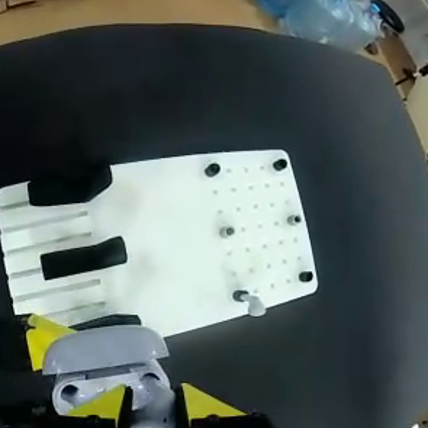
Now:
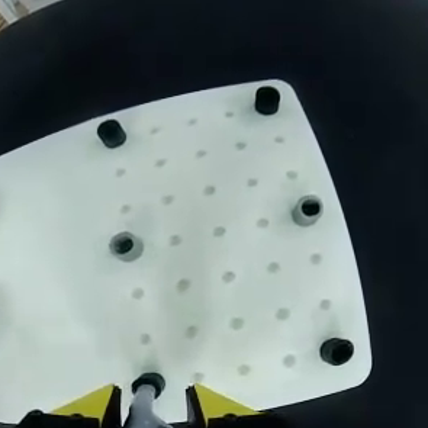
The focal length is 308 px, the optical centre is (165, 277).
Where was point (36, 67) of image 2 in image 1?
[131, 93]
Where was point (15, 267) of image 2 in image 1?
[157, 240]
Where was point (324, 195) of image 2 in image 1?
[300, 213]
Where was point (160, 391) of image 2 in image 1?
[244, 297]
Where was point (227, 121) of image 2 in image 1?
[261, 171]
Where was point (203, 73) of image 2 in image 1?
[245, 136]
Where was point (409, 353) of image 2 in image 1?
[331, 280]
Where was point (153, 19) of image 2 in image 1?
[211, 82]
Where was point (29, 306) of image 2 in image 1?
[171, 262]
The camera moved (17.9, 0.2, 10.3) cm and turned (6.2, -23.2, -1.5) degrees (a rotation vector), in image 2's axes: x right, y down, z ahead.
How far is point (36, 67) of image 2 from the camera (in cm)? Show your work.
In image 1: (131, 93)
Lens distortion: too large to triangulate
Depth by eye: about 17.6 cm
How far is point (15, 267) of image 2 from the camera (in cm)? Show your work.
In image 1: (157, 240)
Lens distortion: too large to triangulate
Depth by eye: about 14.8 cm
